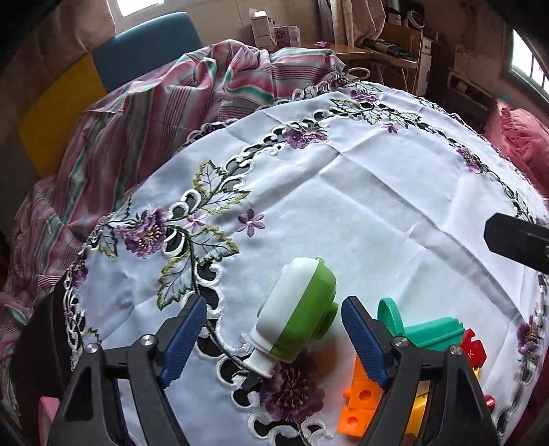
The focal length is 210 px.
Prompt: Which one is deeper in the image, the surface at [337, 175] or the surface at [416, 361]? Format: JSON
Response: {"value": "surface at [337, 175]"}

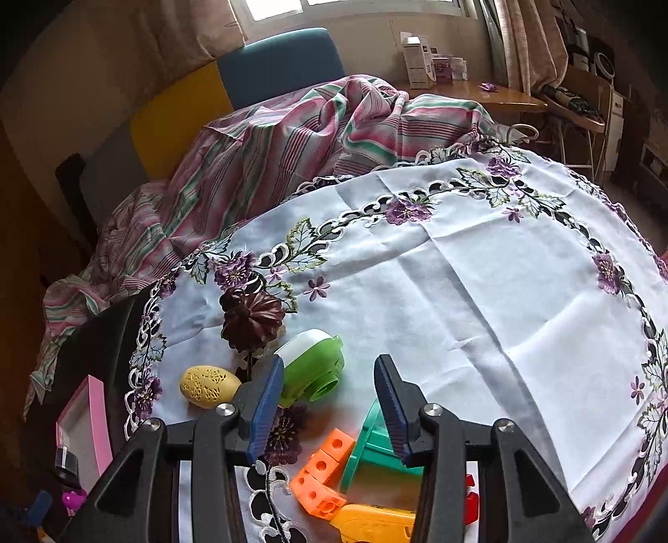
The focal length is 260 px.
Prompt: Which one is deeper in the image, the surface at [315, 303] or the surface at [330, 501]? Format: JSON
Response: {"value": "surface at [315, 303]"}

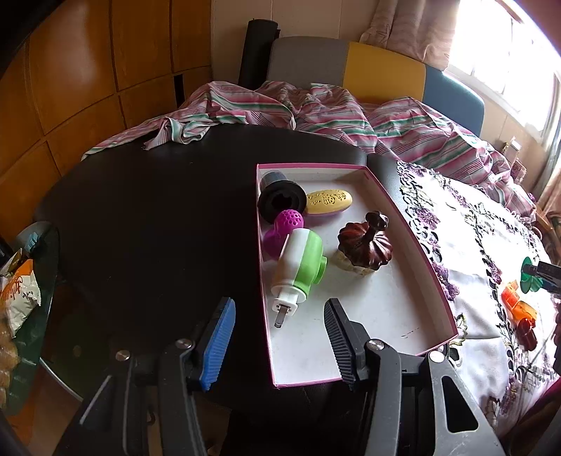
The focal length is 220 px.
Prompt: Which one is deeper in the image, the surface at [356, 379] or the surface at [141, 309]? Format: JSON
Response: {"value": "surface at [141, 309]"}

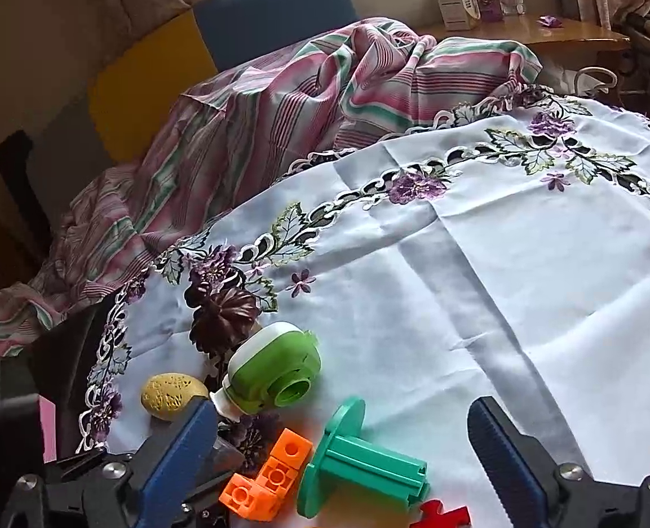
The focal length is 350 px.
Prompt: Which one is deeper in the image, the surface at [451, 162] or the surface at [542, 173]? Format: JSON
Response: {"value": "surface at [451, 162]"}

